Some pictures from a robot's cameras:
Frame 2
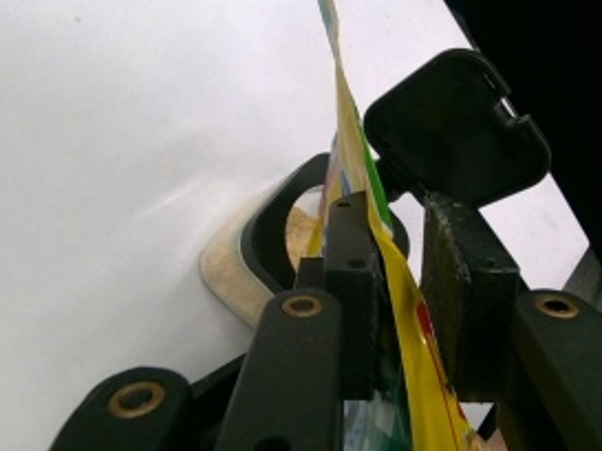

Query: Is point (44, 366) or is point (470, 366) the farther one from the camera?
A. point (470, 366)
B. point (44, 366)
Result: B
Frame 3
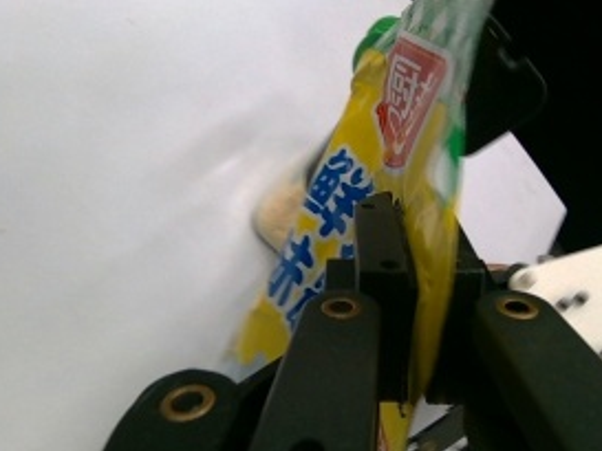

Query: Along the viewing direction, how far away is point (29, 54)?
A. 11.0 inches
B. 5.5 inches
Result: A
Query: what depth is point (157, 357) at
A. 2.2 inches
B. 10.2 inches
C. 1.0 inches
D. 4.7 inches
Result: B
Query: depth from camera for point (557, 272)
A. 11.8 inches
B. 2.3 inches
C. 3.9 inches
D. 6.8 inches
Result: D
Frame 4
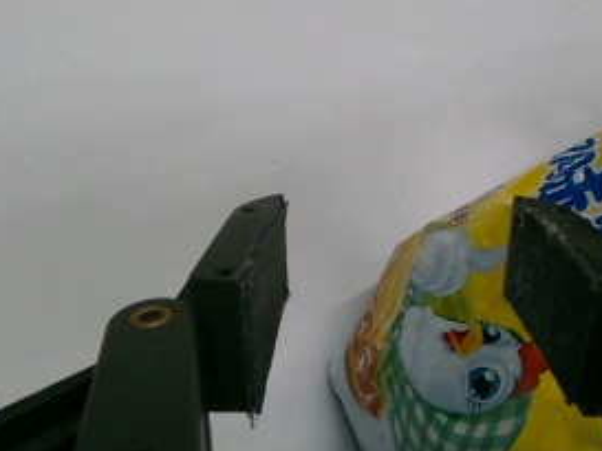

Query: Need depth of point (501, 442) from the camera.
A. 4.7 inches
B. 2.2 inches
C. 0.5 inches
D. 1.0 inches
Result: A
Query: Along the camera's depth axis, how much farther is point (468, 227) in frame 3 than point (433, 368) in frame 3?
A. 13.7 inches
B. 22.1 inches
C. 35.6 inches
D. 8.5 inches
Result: A
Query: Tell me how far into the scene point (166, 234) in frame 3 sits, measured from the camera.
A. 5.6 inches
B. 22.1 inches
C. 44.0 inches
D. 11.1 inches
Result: D
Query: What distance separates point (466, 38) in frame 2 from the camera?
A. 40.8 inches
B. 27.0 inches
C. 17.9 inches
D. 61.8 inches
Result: C
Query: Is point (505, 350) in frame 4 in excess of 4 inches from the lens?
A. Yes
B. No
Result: A
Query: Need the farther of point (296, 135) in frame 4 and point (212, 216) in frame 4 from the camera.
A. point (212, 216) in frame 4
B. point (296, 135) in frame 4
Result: B
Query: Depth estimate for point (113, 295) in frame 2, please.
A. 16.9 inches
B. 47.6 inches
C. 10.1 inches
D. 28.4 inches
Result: C
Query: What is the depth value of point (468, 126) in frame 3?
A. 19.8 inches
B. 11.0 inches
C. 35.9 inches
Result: B
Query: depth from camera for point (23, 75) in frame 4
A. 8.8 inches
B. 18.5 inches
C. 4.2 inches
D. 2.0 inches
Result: A
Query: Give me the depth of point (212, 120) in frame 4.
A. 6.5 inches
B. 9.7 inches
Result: B
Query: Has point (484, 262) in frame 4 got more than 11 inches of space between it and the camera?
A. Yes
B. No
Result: B
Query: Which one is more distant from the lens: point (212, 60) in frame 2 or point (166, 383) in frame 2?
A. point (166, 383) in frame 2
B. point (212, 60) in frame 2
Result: B
